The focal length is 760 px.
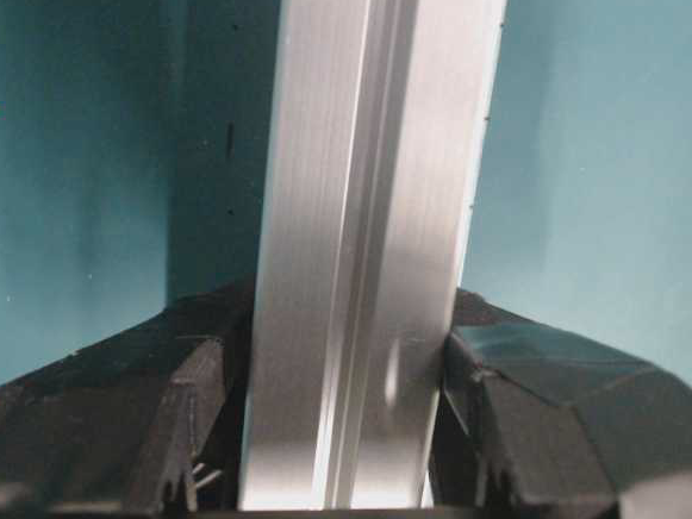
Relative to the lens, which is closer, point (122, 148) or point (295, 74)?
point (295, 74)

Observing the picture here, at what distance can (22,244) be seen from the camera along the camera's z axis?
0.164 metres

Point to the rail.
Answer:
(368,242)

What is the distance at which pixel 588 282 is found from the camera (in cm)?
17.3

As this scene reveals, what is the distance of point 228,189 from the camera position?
0.162 m

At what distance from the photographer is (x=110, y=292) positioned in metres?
0.168

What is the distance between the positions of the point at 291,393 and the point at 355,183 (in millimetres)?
32

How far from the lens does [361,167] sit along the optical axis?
108 millimetres

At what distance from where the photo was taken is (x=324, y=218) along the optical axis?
108 millimetres

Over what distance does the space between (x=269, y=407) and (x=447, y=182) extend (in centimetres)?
4.2

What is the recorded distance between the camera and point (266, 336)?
0.111 m

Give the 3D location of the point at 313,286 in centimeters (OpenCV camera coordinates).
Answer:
(-0.5, 0.4, 11.0)

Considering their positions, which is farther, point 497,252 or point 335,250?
point 497,252

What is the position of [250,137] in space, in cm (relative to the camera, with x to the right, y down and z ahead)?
(-2.0, -2.6, 16.0)

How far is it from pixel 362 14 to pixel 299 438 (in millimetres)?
62

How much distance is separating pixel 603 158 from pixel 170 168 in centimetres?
9.4

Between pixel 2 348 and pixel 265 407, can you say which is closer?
pixel 265 407

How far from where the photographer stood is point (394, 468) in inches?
4.53
